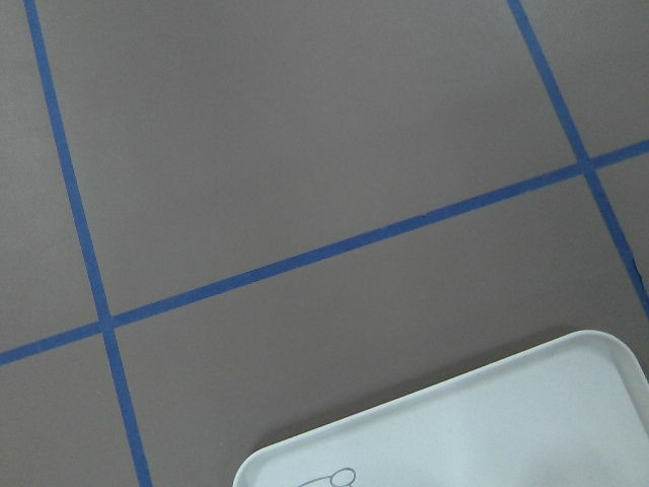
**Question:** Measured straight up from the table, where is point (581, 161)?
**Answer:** It's 0.000 meters up.

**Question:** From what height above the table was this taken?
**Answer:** The camera is at 0.370 meters.

